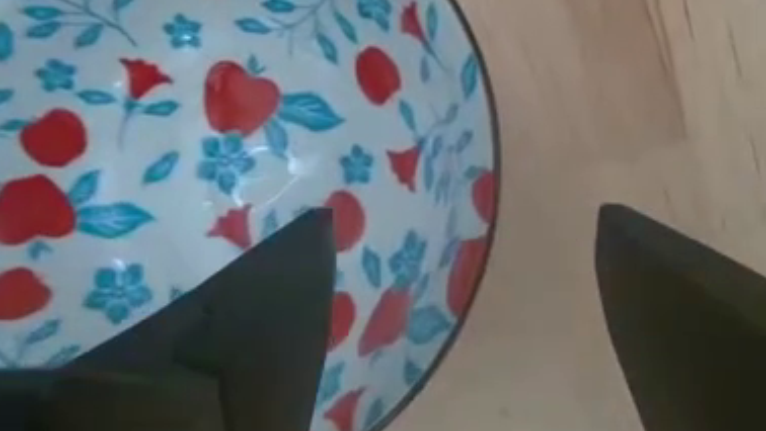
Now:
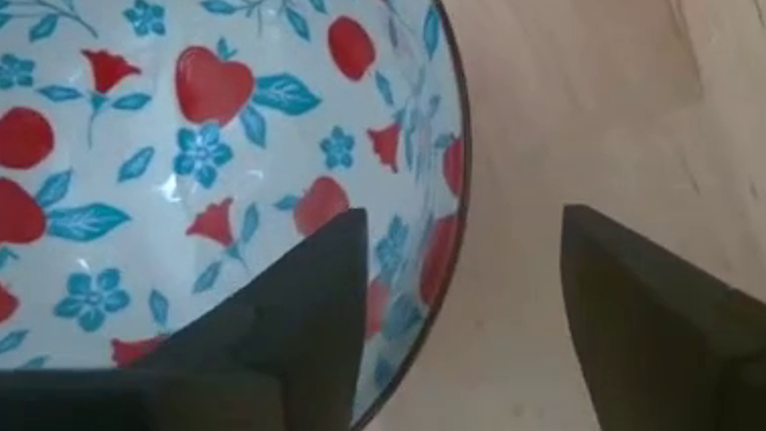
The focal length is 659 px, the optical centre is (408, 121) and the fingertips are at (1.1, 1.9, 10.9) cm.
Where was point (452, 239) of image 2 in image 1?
[479, 259]
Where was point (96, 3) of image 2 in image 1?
[139, 16]
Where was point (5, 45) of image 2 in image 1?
[53, 51]
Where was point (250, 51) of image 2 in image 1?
[278, 69]
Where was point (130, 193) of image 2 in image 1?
[155, 194]
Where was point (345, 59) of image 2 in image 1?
[370, 85]
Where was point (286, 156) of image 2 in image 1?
[306, 169]
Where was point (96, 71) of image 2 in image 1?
[131, 79]
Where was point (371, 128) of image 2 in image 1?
[391, 149]
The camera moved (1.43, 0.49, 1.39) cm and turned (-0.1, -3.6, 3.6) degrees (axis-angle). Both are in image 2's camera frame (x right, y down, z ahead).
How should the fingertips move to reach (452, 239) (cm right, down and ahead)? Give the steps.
Match in image 1: (479, 259)
Lens distortion: small
Corrected for the turn = (479, 259) rotated by (0.1, 3.6, -3.6) degrees = (530, 253)
Disparity in x = 530 - 452 = 78 px
Pixels from centre = 530 - 408 = 122 px
Depth = (focal length * move right - pixels from centre * move ahead) / disparity = (659 * 1.43 - 122 * 1.39) / 78 = (942.37 - 169.58) / 78 = 772.79 / 78 = 9.9 cm
Right of the camera = (x - centre x) * depth / focal length = (452 - 408) * 9.9 / 659 = 0.7 cm
Down from the camera = (y - centre y) * depth / focal length = (239 - 121) * 9.9 / 659 = 1.8 cm
Offset = (right, down, depth) - fingertips = (0.7, 1.8, 9.9) - (1.1, 1.9, 10.9) = (-0.4, -0.1, -1.0) cm
If I closed now, would that point be between the fingertips? yes
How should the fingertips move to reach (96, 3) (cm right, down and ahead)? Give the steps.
Match in image 1: (139, 16)
Lens distortion: small
Corrected for the turn = (139, 16) rotated by (0.1, 3.6, -3.6) degrees = (180, 33)
Disparity in x = 180 - 96 = 84 px
Pixels from centre = 180 - 408 = -228 px
Depth = (focal length * move right - pixels from centre * move ahead) / disparity = (659 * 1.43 - (-228) * 1.39) / 84 = (942.37 - (-316.92)) / 84 = 1259.29 / 84 = 15.0 cm
Right of the camera = (x - centre x) * depth / focal length = (96 - 408) * 15.0 / 659 = -7.1 cm
Down from the camera = (y - centre y) * depth / focal length = (3 - 121) * 15.0 / 659 = -2.7 cm
Offset = (right, down, depth) - fingertips = (-7.1, -2.7, 15.0) - (1.1, 1.9, 10.9) = (-8.2, -4.6, 4.1) cm
If I closed now, would that point be between the fingertips? no
